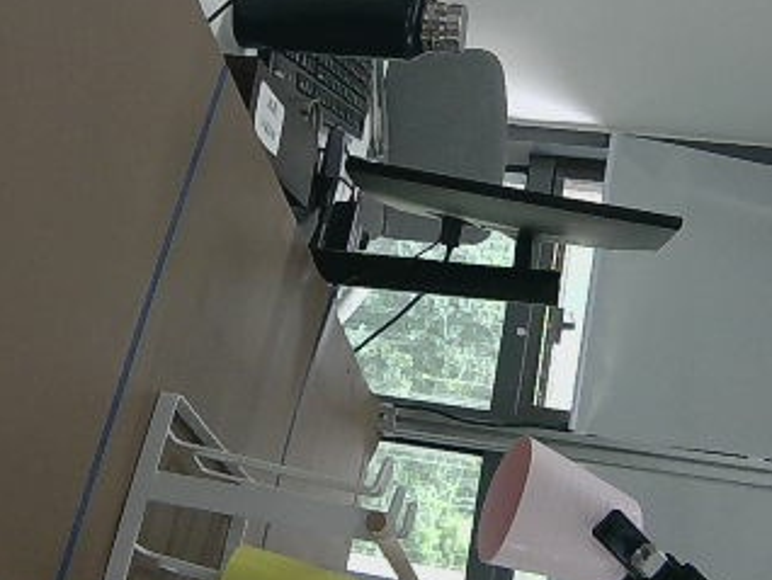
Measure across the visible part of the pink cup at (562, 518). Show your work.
True span ≈ 6.9 cm
Endpoints: (542, 573), (581, 466)
Span in the image = √((581 − 542)² + (573 − 466)²) = 114 px
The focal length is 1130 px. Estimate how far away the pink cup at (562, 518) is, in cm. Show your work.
Distance = focal length × true span / span in the image = 1130 × 6.9 / 114 = 68.4 cm
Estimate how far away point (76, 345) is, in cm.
64.9
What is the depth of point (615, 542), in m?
0.68
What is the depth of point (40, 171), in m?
0.59
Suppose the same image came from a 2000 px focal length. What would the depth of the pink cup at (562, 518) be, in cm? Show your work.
Distance = focal length × true span / span in the image = 2000 × 6.9 / 114 = 121.1 cm
